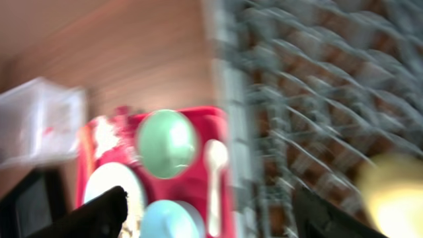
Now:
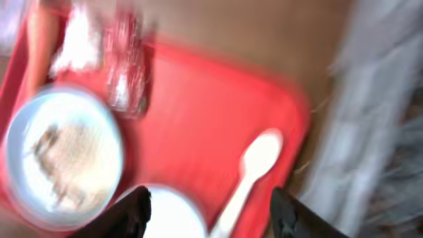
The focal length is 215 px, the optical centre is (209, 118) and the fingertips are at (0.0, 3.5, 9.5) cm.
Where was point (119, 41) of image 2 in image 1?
[121, 125]
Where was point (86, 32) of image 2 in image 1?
[110, 130]
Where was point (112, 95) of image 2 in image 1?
[127, 156]
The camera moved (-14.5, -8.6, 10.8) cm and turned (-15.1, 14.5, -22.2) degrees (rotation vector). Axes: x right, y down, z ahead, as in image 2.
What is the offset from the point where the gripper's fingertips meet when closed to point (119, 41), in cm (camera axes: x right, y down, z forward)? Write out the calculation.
Match in image 1: (121, 125)
Lens distortion: small
Without the rotation = (121, 125) rotated by (15.1, -14.5, 22.2) degrees = (60, 11)
Parallax in x = 60 − 119 = -59 px
Pixels from centre = 60 − 209 = -149 px
Depth = (focal length × move right − pixels from centre × move ahead) ÷ parallax = (215 × (-14.5) − (-149) × 10.8) ÷ (-59) = (-3117.5 − (-1609.2)) ÷ (-59) = -1508.3 ÷ (-59) = 25.6 cm
Right of the camera = (x − centre x) × depth ÷ focal length = (119 − 209) × 25.6 ÷ 215 = -10.7 cm
Down from the camera = (y − centre y) × depth ÷ focal length = (41 − 118) × 25.6 ÷ 215 = -9.2 cm
From the fingertips = (right, down, depth) − fingertips = (-10.7, -9.2, 25.6) − (0.0, 3.5, 9.5) = (-10.7, -12.7, 16.1) cm
Between the fingers? no
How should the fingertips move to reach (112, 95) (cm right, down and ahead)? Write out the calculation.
Match in image 1: (127, 156)
Lens distortion: small
Without the rotation = (127, 156) rotated by (15.1, -14.5, 22.2) degrees = (58, 51)
Parallax in x = 58 − 112 = -54 px
Pixels from centre = 58 − 209 = -151 px
Depth = (focal length × move right − pixels from centre × move ahead) ÷ parallax = (215 × (-14.5) − (-151) × 10.8) ÷ (-54) = (-3117.5 − (-1630.8)) ÷ (-54) = -1486.7 ÷ (-54) = 27.5 cm
Right of the camera ≈ -12.6 cm
Down from the camera ≈ -2.9 cm
From the fingertips = (right, down, depth) − fingertips = (-12.6, -2.9, 27.5) − (0.0, 3.5, 9.5) = (-12.6, -6.4, 18.0) cm
Between the fingers? no
